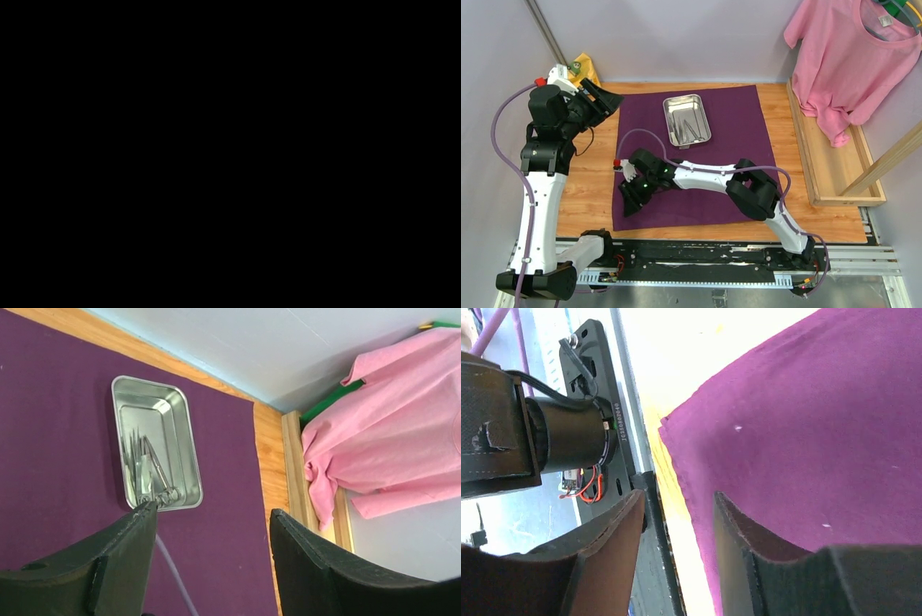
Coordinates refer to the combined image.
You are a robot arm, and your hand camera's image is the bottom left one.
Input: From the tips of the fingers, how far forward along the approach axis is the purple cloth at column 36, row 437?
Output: Approx. 0.241 m.
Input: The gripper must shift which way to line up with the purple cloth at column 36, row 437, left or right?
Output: The answer is left.
